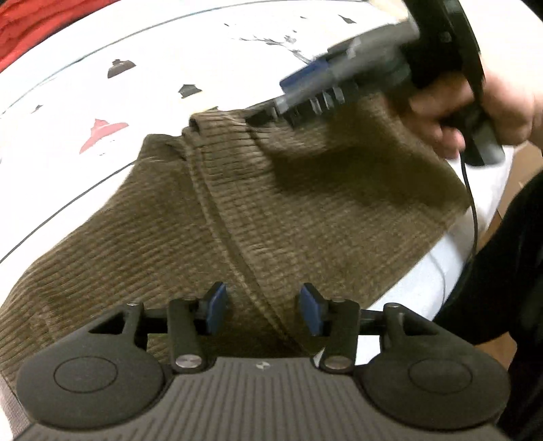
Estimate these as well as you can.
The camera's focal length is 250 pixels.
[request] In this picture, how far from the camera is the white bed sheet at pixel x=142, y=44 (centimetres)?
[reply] 32.5 cm
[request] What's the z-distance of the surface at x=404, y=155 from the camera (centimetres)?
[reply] 23.1 cm
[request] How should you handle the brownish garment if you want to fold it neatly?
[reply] Pinch it gently by an edge, fold it over slowly, and smooth out the wrinkles.
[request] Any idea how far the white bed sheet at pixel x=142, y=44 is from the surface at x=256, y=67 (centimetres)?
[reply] 22.5 cm
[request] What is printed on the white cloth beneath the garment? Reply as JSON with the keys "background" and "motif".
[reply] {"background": "white", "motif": "small leaf-like shapes and thin dark lines"}
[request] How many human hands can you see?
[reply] Just one
